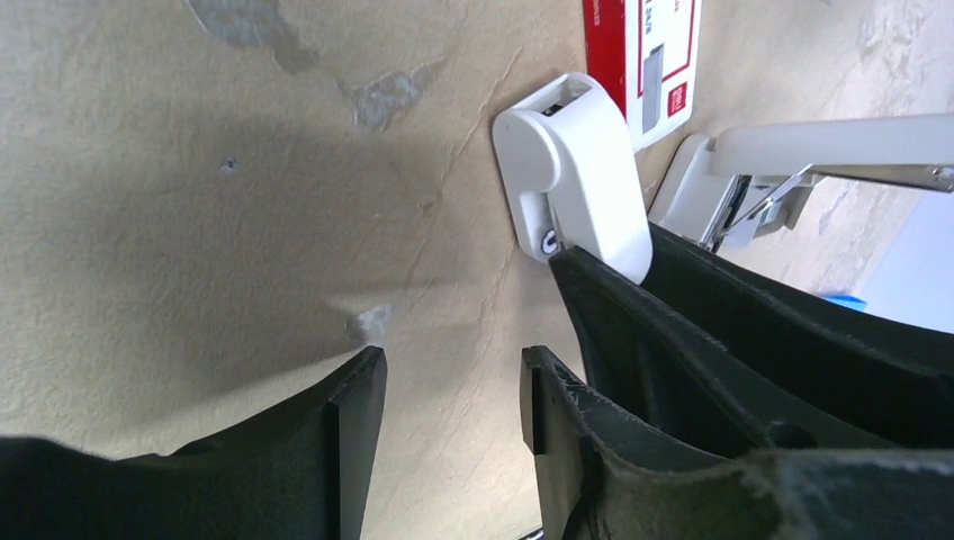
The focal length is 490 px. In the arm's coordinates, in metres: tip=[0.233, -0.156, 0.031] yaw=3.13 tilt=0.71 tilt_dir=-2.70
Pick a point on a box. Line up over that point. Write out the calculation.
Box: at (640, 30)
Going straight down, the gripper lands at: (417, 319)
Error right in the image ~ 0.071 m
Error up in the image ~ 0.087 m
Image right, in the arm's axes = (cos(yaw), sin(yaw)) = (cos(3.13), sin(3.13)) = (-1.000, 0.012)
Image up, in the arm's axes = (-sin(yaw), cos(yaw)) = (-0.012, -1.000)
Move = error right * image right + error up * image up = 0.071 * (-1.000, 0.012) + 0.087 * (-0.012, -1.000) = (-0.072, -0.086) m
Target = tip + move = (0.233, -0.156) + (-0.072, -0.086) = (0.161, -0.242) m
Length of the move = sqrt((-0.072)**2 + (-0.086)**2) = 0.112 m
Lined up before the move (within 0.02 m)? 0.112 >= 0.02, so no
